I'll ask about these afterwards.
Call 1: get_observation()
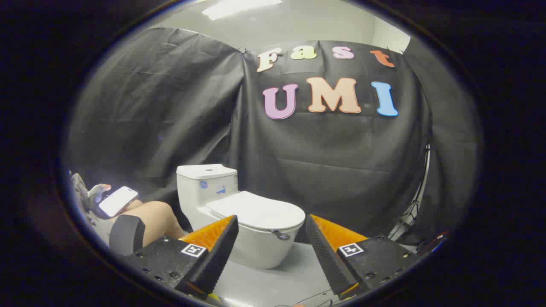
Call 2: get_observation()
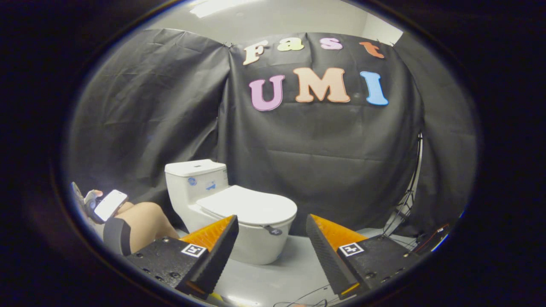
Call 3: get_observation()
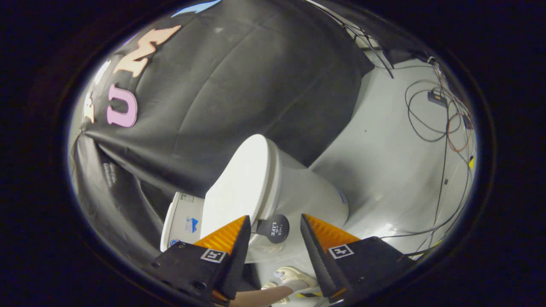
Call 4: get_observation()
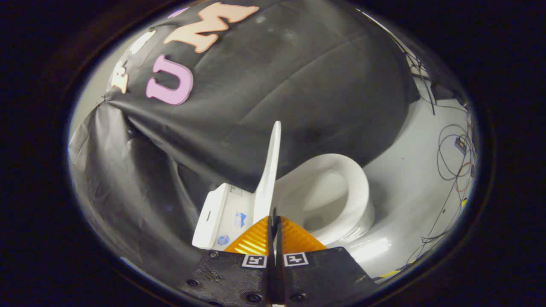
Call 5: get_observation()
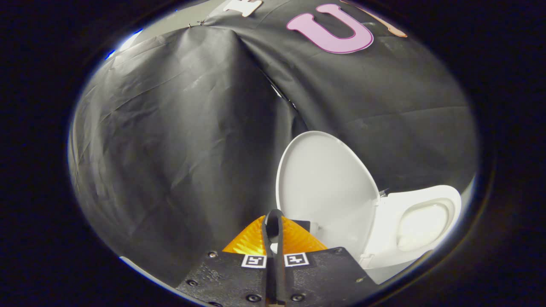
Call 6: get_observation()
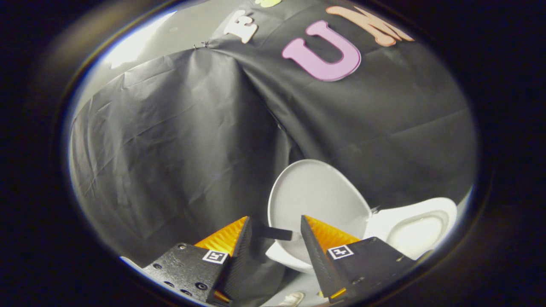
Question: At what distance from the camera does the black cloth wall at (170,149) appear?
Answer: The camera is 37.1 cm from the black cloth wall at (170,149).

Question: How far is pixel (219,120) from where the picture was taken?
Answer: Looks like 45.1 cm.

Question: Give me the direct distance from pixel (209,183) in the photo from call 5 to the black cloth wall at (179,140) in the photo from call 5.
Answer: That's roughly 14.6 cm.

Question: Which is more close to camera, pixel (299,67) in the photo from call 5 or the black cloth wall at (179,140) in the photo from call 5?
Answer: The black cloth wall at (179,140) in the photo from call 5 is nearer the lens.

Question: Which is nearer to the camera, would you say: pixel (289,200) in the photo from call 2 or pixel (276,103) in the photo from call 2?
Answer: The nearer one is pixel (289,200) in the photo from call 2.

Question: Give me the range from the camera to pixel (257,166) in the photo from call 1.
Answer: 95.6 cm.

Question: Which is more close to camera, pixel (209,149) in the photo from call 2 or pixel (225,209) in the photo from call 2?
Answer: Pixel (225,209) in the photo from call 2, it seems.

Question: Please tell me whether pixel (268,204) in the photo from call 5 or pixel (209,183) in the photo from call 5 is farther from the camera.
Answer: Probably pixel (268,204) in the photo from call 5.

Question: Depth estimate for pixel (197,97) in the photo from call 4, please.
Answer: Around 46.0 cm.

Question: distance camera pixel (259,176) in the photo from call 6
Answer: The camera is 46.7 cm from pixel (259,176) in the photo from call 6.

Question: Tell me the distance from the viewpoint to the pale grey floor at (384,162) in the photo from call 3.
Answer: Estimated at 27.7 cm.

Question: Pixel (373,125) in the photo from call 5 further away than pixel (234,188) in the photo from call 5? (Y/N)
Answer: Y

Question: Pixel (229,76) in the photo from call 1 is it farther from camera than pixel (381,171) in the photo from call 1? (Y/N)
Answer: Y

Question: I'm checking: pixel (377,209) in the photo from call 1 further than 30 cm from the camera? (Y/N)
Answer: Y

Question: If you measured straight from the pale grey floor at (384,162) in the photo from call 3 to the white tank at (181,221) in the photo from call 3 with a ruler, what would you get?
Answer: ~65.8 cm

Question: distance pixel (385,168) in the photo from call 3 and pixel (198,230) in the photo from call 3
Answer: Around 60.5 cm, point to point.

